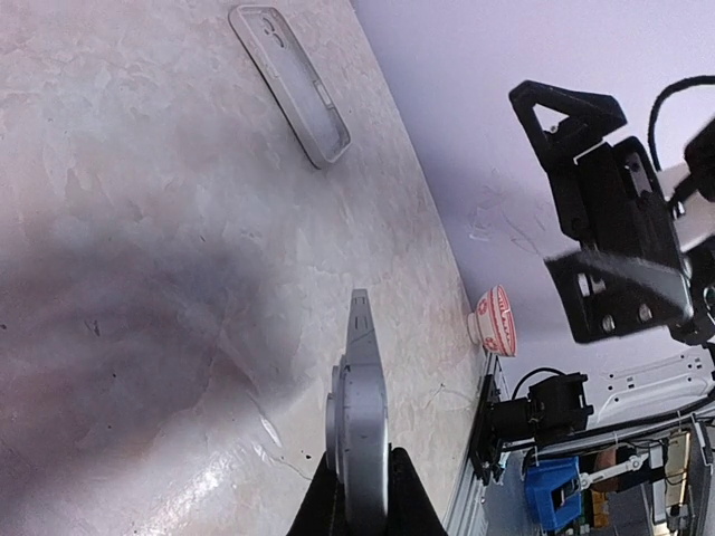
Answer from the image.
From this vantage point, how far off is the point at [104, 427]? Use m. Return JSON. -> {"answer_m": 0.113}
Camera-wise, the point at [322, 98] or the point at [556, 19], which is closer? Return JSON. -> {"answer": "point at [322, 98]"}
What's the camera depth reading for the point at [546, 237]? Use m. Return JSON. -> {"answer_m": 0.625}
